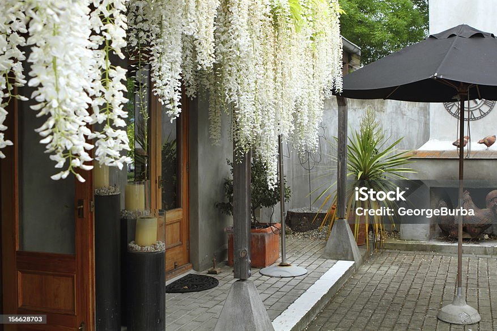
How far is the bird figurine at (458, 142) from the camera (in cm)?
671.5
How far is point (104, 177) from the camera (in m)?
2.990
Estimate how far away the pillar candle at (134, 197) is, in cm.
329.7
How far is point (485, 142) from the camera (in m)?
6.672
